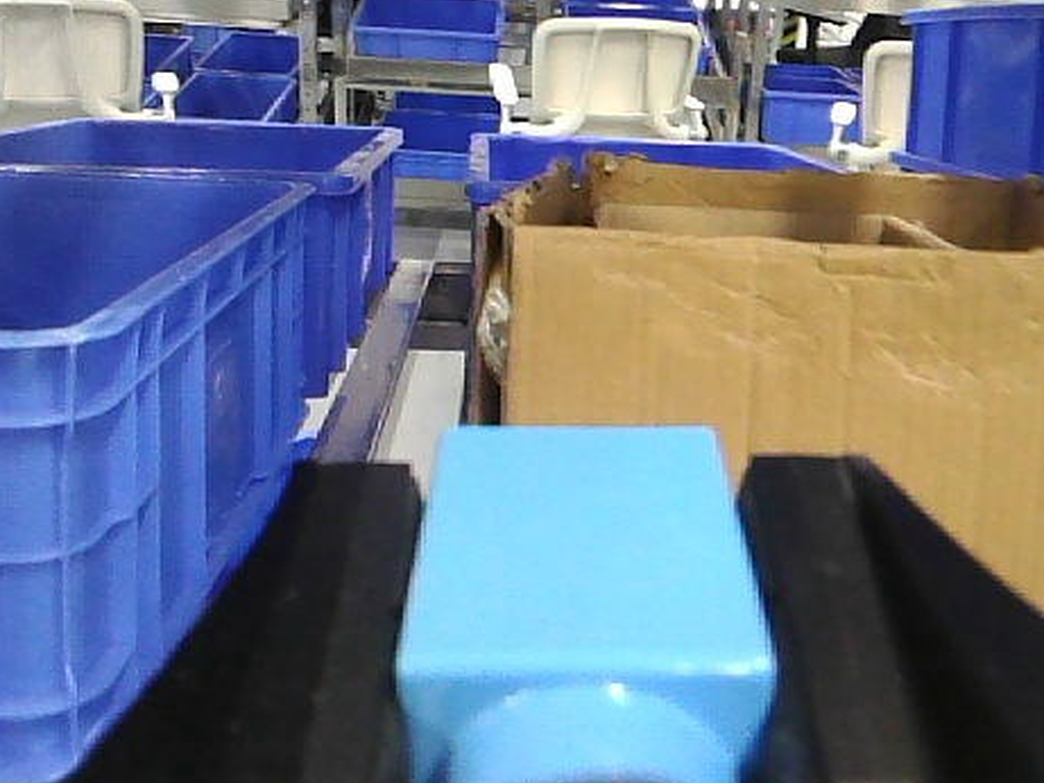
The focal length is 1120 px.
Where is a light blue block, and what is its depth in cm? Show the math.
Position in the image: (587, 646)
Opposite edges: (406, 621), (764, 621)
Apparent span = 764 − 406 = 358 px
Actual span ≈ 2.8 cm
Distance from the camera = focal length × actual span / apparent span = 1120 × 2.8 / 358 = 8.8 cm
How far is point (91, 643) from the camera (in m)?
0.409
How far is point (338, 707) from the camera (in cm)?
8.0
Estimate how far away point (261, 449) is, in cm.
65.6
